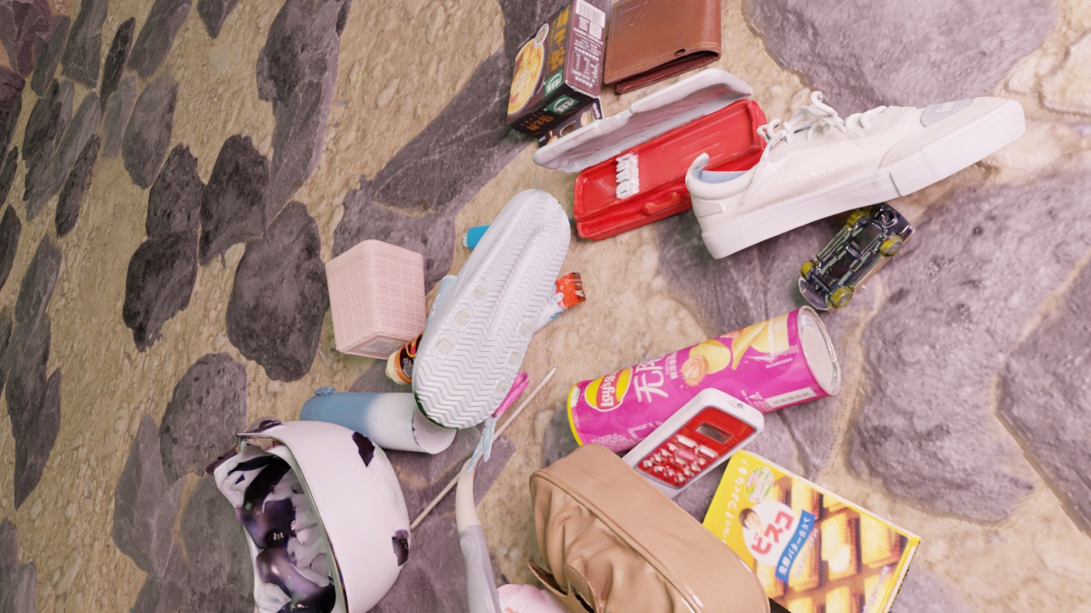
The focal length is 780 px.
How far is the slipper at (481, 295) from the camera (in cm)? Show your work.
Edge pixels: (543, 190), (438, 425)
Real size across the view: about 24.6 cm
Apparent size = sqrt((543 - 438)^2 + (425 - 190)^2) = 257 px
Distance = focal length * real size / apparent size = 780 * 24.6 / 257 = 74.7 cm
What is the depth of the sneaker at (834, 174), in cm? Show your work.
Edge pixels: (693, 212), (1019, 104)
Real size across the view: about 25.4 cm
Apparent size = sqrt((1019 - 693)^2 + (212 - 104)^2) = 343 px
Distance = focal length * real size / apparent size = 780 * 25.4 / 343 = 57.8 cm
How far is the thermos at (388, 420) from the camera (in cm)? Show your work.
Edge pixels: (299, 414), (456, 431)
Real size across the view: about 17.8 cm
Apparent size = sqrt((456 - 299)^2 + (431 - 414)^2) = 158 px
Distance = focal length * real size / apparent size = 780 * 17.8 / 158 = 87.9 cm
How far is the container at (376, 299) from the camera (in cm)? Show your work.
Edge pixels: (377, 239), (377, 359)
Real size across the view: about 13.9 cm
Apparent size = 359 - 239 = 120 px
Distance = focal length * real size / apparent size = 780 * 13.9 / 120 = 90.3 cm
